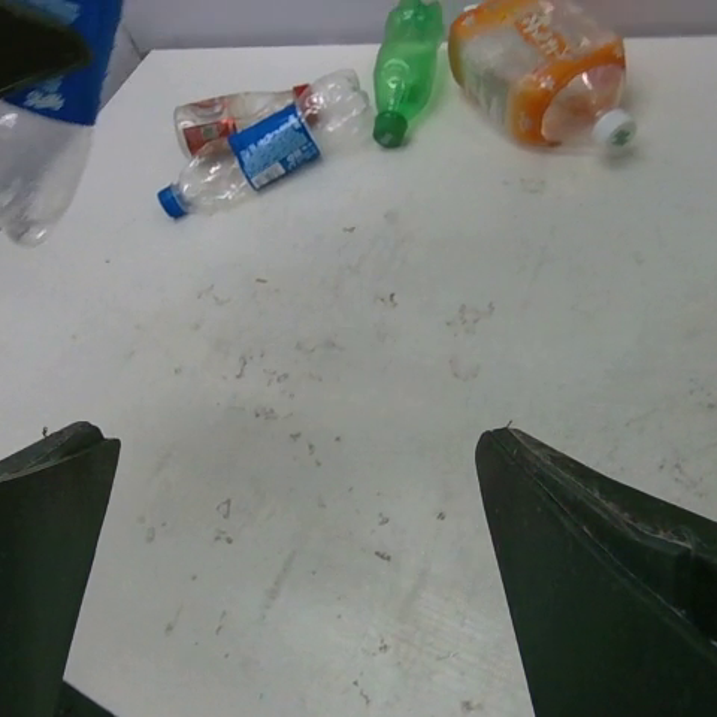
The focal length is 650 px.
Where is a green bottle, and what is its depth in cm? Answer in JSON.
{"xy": [405, 73], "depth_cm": 61.8}
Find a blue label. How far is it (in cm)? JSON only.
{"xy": [272, 148], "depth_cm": 62.7}
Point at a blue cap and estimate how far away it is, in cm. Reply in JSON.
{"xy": [168, 197], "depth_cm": 65.9}
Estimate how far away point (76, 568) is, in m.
0.128
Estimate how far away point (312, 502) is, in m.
0.448
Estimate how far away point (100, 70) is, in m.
0.275
